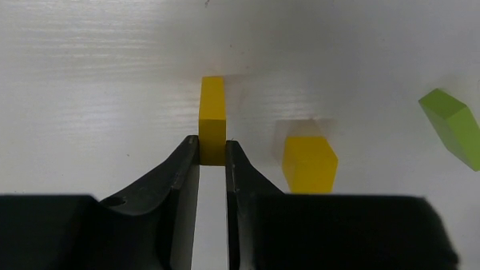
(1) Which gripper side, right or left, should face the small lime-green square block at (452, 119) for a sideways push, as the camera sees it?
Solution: Right
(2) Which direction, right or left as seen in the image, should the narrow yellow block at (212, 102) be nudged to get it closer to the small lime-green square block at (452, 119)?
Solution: Right
